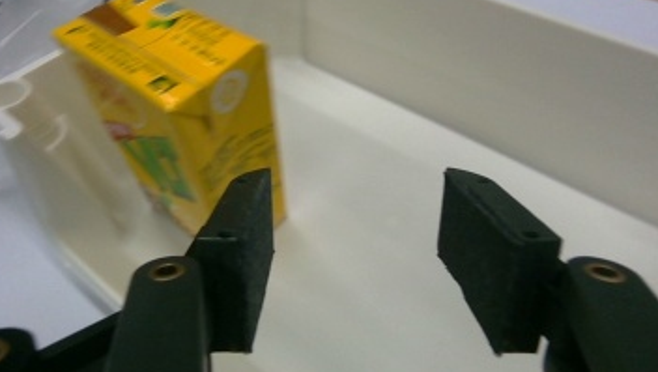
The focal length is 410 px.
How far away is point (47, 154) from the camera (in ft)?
0.516

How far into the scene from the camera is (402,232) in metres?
0.210

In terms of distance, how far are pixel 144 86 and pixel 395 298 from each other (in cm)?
13.8

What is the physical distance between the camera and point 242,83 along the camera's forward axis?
135mm

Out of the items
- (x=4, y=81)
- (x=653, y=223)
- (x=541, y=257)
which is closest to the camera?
(x=541, y=257)

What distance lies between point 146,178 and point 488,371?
0.170 metres

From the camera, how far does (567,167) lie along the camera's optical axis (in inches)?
8.80

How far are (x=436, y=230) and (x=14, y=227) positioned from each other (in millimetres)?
221

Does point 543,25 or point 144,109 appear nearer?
point 144,109

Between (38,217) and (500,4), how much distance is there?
231 millimetres

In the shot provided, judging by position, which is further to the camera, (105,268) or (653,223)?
(653,223)

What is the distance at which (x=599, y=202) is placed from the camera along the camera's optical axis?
0.222 meters

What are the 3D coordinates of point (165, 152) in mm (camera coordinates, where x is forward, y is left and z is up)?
(145, 59, 12)

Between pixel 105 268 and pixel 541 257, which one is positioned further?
pixel 105 268

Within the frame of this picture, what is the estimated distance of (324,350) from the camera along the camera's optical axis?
17.6 centimetres

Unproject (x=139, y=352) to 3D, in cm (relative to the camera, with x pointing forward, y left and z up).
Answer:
(5.2, 2.4, -2.1)

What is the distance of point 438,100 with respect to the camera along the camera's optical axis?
9.68 inches

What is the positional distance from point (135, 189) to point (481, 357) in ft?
0.628

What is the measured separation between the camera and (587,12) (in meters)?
0.336

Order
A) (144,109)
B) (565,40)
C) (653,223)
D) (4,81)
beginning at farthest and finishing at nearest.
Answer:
(653,223)
(565,40)
(4,81)
(144,109)

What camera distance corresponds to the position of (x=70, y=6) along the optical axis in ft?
0.640

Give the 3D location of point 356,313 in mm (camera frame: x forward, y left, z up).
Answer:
(186, -12, -57)
